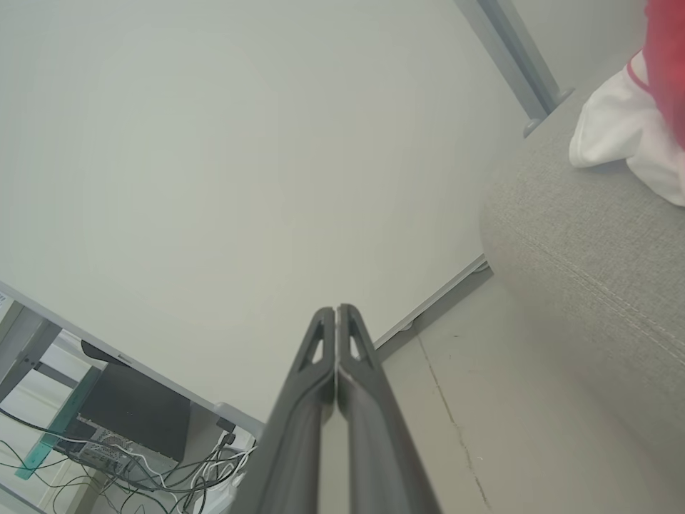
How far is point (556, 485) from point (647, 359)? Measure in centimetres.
~36.1 centimetres
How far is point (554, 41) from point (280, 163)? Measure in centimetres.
~52.3 centimetres
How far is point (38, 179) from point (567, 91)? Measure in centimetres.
~95.4 centimetres
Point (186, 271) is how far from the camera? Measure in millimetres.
~699 millimetres
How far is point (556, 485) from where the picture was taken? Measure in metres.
~0.461 metres
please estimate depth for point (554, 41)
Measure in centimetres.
~60.6 centimetres
